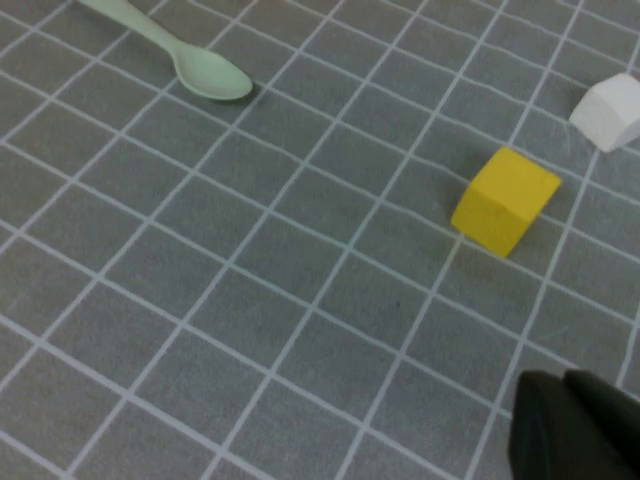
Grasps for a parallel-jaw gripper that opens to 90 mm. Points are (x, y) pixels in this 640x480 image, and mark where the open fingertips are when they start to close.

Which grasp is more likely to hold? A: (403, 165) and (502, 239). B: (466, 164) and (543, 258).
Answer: B

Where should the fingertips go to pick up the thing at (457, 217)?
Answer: [[451, 184], [544, 243]]

